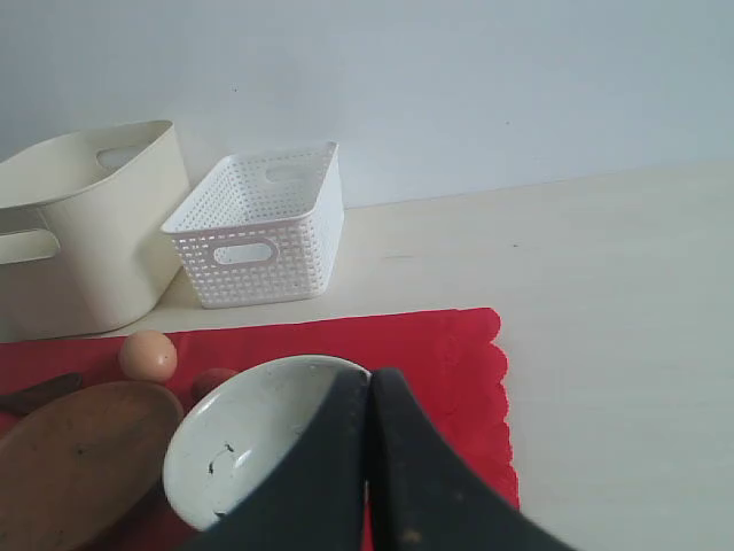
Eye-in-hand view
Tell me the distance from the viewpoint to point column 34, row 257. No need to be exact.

0.51m

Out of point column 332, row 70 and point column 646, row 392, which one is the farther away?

point column 332, row 70

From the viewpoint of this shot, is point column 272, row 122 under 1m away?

yes

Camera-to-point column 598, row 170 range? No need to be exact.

0.66m

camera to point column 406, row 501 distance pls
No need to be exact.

0.07m

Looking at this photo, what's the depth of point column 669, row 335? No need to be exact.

0.41m

